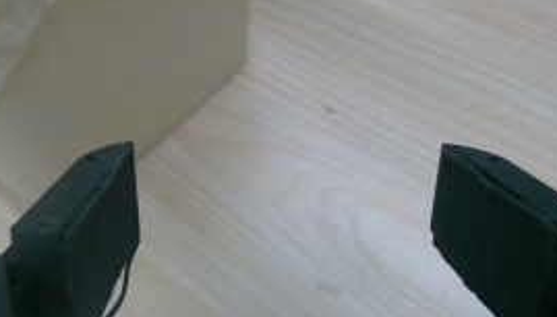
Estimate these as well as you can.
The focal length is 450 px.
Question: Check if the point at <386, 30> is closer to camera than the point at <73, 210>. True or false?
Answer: false

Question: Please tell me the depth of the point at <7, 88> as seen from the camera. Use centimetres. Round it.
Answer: 13 cm

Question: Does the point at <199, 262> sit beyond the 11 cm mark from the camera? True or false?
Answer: true

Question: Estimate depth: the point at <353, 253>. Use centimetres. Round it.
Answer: 19 cm

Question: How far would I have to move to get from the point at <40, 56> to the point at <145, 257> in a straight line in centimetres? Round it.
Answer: 9 cm

